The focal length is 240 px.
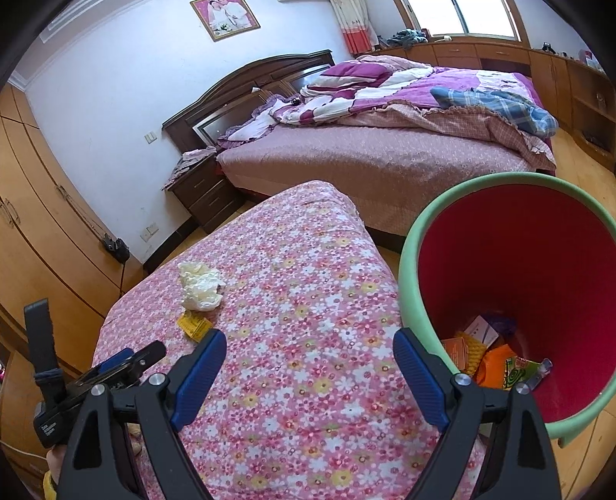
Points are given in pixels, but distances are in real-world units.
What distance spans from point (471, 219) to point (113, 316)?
0.66 metres

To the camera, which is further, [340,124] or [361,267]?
[340,124]

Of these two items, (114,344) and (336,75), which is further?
(336,75)

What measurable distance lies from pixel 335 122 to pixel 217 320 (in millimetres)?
1048

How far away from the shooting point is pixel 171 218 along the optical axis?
1.86 metres

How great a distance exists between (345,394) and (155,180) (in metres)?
2.16

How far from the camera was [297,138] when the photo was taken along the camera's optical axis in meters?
1.04

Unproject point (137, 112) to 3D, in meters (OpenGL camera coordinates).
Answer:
(-1.421, 1.194, -1.354)

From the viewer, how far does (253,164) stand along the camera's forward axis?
124.3 centimetres

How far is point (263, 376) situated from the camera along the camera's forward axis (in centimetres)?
16.7

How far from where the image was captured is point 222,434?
138 millimetres

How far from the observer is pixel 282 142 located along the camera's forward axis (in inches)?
44.24

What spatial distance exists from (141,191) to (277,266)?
6.597ft

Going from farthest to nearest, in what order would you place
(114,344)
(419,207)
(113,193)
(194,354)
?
1. (113,193)
2. (419,207)
3. (114,344)
4. (194,354)

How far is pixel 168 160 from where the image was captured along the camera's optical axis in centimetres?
169.3

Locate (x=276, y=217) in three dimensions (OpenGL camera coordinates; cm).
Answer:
(-4.5, 4.6, -33.3)

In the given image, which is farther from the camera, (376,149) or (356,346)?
(376,149)

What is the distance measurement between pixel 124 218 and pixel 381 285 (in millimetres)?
2166

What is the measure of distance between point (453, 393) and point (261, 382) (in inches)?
5.76

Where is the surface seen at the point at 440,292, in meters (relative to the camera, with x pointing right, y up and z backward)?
(0.158, -0.049, -0.247)

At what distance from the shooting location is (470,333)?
0.28 meters

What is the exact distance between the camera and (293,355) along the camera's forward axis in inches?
6.75

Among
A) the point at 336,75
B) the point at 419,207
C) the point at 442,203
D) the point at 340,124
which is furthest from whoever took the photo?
the point at 336,75
